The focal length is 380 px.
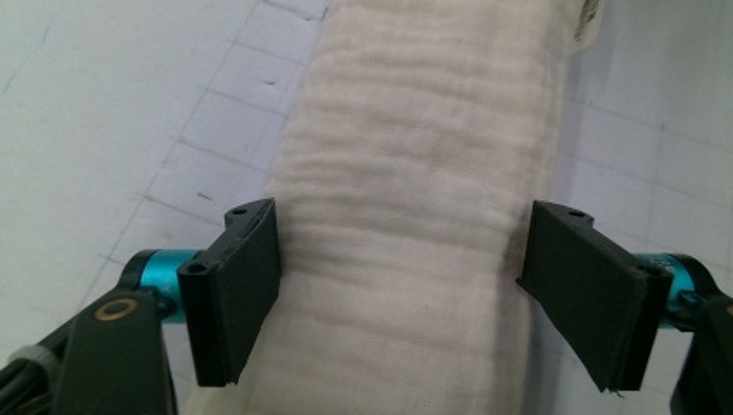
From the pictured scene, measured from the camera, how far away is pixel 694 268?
0.230 feet

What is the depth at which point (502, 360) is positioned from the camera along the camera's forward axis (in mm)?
85

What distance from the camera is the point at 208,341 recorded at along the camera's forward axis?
65 mm

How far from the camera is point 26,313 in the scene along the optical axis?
100 millimetres

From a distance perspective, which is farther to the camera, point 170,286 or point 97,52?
point 97,52

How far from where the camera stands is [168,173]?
113mm

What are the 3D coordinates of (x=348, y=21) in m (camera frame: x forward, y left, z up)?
(0.110, 0.005, 0.055)

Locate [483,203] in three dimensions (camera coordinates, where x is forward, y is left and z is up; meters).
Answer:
(0.094, -0.029, 0.001)

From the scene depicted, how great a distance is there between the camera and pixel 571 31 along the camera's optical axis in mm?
117

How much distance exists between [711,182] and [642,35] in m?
0.058

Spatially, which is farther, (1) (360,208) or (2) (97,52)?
(2) (97,52)

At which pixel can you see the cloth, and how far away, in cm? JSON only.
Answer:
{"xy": [415, 154], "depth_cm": 9.5}

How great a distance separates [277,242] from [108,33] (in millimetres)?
102

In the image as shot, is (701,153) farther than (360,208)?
Yes

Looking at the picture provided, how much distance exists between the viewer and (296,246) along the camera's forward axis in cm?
9.2

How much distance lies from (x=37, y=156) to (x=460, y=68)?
0.128 m

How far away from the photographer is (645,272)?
62 millimetres

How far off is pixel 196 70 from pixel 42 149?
2.05 inches
